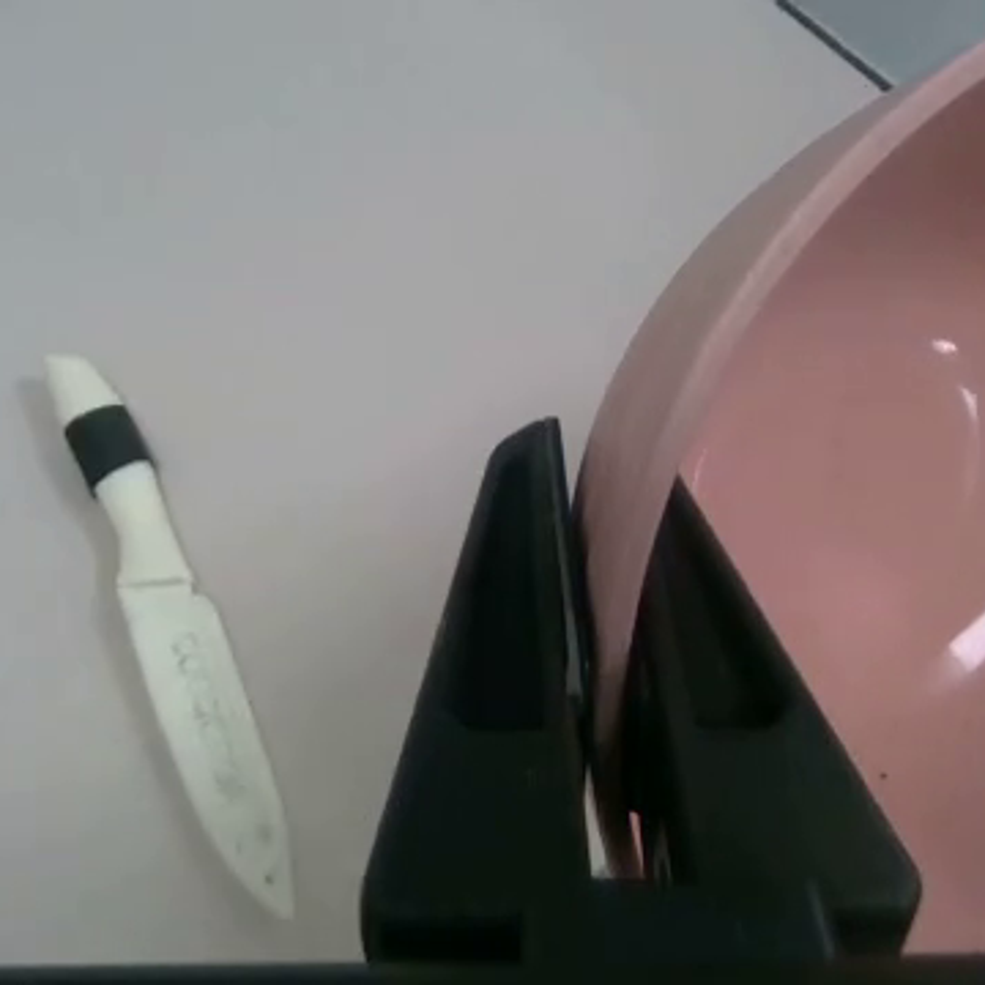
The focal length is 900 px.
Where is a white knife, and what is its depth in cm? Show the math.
Location: (176, 671)
Edges: (132, 650), (219, 620)
Span in the image = √((219 - 132)² + (650 - 620)²) = 92 px
True span ≈ 2.8 cm
Depth = focal length · true span / span in the image = 900 · 2.8 / 92 = 27.4 cm
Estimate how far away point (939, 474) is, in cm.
15.5
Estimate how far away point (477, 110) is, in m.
0.52
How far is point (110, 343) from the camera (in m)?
0.35
